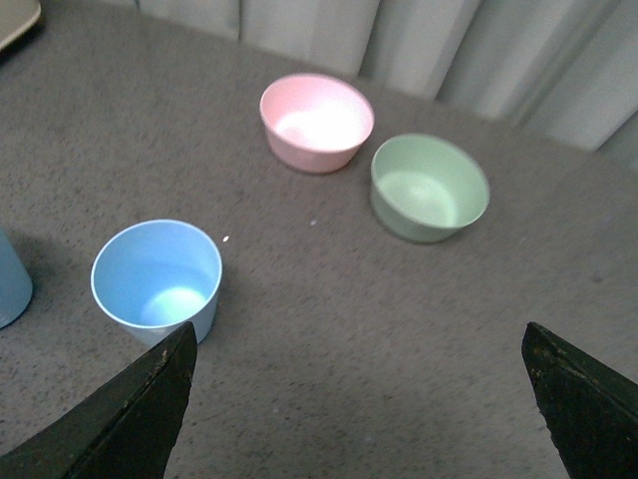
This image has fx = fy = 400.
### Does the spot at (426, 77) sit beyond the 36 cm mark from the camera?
Yes

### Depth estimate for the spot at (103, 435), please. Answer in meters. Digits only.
0.064

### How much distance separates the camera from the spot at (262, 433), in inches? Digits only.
11.0

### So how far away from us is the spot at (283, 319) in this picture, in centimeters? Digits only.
32.8

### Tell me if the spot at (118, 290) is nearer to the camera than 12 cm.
No

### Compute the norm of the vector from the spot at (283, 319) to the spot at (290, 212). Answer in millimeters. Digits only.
113

